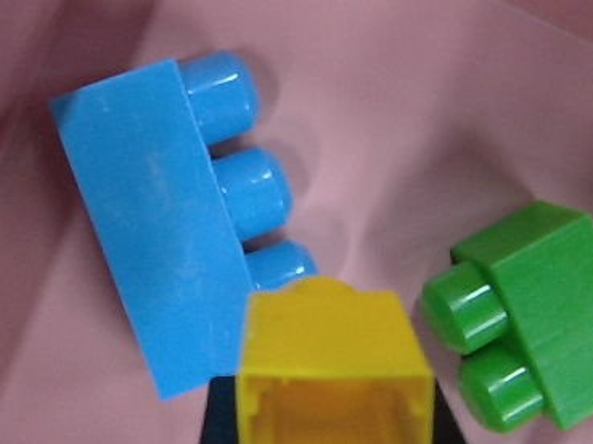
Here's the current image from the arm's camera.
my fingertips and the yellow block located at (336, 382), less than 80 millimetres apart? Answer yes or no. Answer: yes
